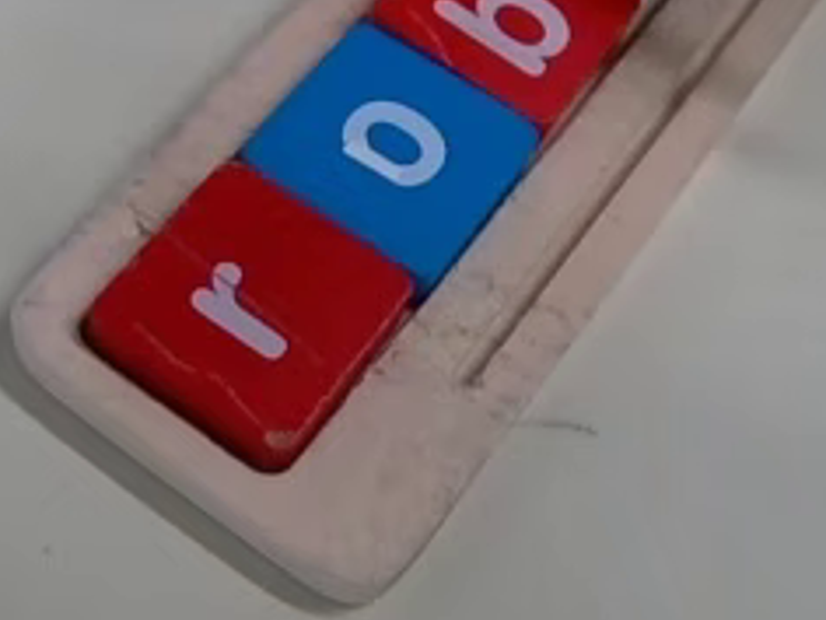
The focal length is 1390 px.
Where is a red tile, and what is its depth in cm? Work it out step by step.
Pixel: (250, 313)
Edge pixels: (152, 238), (348, 385)
Apparent span = sqrt((348 - 152)**2 + (385 - 238)**2) = 245 px
Real span ~ 3.1 cm
Distance = focal length * real span / apparent span = 1390 * 3.1 / 245 = 17.6 cm
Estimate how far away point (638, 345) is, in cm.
18.6
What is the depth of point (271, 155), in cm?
18.5
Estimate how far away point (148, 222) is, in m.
0.18
